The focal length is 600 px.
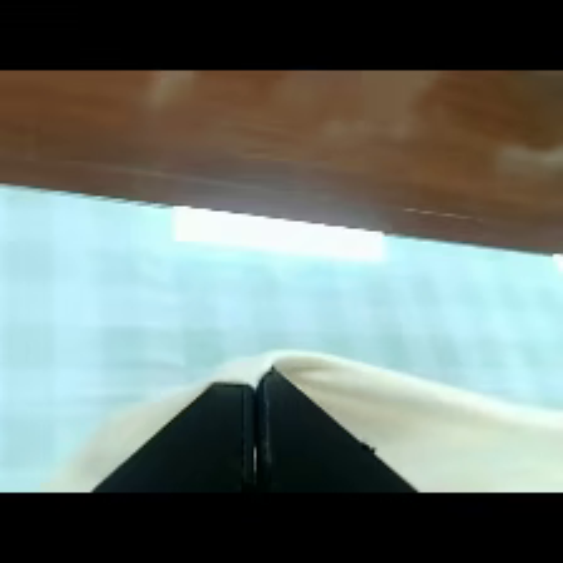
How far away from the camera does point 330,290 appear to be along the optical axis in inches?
25.96

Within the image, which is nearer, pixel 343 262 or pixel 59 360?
pixel 59 360

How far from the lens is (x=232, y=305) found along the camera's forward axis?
1.948 feet

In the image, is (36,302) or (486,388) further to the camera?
(486,388)

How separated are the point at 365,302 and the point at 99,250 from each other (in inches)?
11.63

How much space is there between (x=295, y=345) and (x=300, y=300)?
53 mm

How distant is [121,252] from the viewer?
22.19 inches

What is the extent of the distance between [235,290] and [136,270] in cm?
10.0

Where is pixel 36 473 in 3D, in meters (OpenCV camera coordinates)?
(-0.170, 0.138, 0.454)

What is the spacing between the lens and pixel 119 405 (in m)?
0.50

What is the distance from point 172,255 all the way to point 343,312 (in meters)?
0.20

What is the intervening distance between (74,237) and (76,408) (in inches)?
6.21

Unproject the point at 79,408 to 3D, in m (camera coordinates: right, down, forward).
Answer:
(-0.148, 0.095, 0.487)

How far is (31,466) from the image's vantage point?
0.46 metres

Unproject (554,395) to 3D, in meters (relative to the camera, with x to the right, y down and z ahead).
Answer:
(0.363, 0.130, 0.750)

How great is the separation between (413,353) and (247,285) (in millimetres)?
212

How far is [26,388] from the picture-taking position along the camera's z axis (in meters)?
0.47

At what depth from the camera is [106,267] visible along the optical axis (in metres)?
0.55

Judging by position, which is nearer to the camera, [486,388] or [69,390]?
[69,390]

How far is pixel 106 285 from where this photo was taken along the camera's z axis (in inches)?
21.36

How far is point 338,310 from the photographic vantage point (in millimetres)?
652
